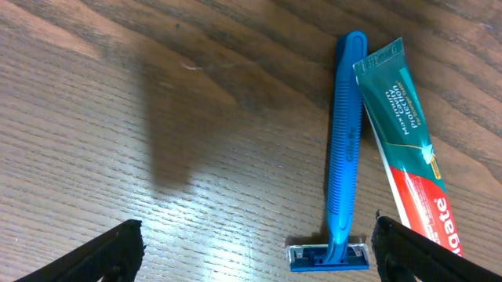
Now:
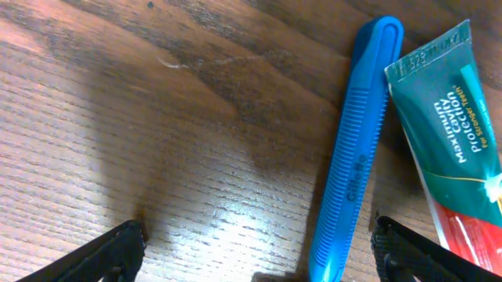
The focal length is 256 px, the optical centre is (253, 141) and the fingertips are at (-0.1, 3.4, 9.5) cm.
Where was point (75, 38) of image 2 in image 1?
[123, 48]
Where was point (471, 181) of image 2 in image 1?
[413, 148]
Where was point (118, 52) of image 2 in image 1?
[152, 58]
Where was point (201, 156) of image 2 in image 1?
[210, 136]
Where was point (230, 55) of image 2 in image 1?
[233, 61]
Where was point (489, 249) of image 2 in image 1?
[429, 200]
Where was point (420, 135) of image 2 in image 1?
[377, 115]
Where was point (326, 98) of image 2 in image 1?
[302, 92]
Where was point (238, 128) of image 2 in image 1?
[238, 114]
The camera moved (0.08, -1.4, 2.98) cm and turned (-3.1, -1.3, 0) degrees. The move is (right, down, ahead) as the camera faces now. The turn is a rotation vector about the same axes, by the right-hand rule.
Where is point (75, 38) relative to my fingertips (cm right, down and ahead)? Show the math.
Same point in image 1: (123, 48)
Lens distortion: small
Without the rotation = (123, 48) rotated by (3.1, 1.3, 0) degrees = (128, 33)
Shift in x = 128 - 75 = 53 px
Pixels from centre = 128 - 253 = -125 px
Depth = (focal length * move right - pixels from centre * move ahead) / shift = (256 * 0.08 - (-125) * 2.98) / 53 = (20.48 - (-372.5)) / 53 = 392.98 / 53 = 7.4 cm
Right of the camera = (x - centre x) * depth / focal length = (75 - 253) * 7.4 / 256 = -5.1 cm
Down from the camera = (y - centre y) * depth / focal length = (38 - 141) * 7.4 / 256 = -3.0 cm
Offset = (right, down, depth) - fingertips = (-5.1, -3.0, 7.4) - (-0.1, 3.4, 9.5) = (-5.0, -6.4, -2.1) cm
Would the fingertips close on that exact spot? no
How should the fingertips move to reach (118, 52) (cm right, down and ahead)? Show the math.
Same point in image 1: (152, 58)
Lens distortion: small
Without the rotation = (152, 58) rotated by (3.1, 1.3, 0) degrees = (157, 43)
Shift in x = 157 - 118 = 39 px
Pixels from centre = 157 - 253 = -96 px
Depth = (focal length * move right - pixels from centre * move ahead) / shift = (256 * 0.08 - (-96) * 2.98) / 39 = (20.48 - (-286.08)) / 39 = 306.56 / 39 = 7.9 cm
Right of the camera = (x - centre x) * depth / focal length = (118 - 253) * 7.9 / 256 = -4.2 cm
Down from the camera = (y - centre y) * depth / focal length = (52 - 141) * 7.9 / 256 = -2.7 cm
Offset = (right, down, depth) - fingertips = (-4.2, -2.7, 7.9) - (-0.1, 3.4, 9.5) = (-4.1, -6.1, -1.6) cm
Would the fingertips close on that exact spot? no
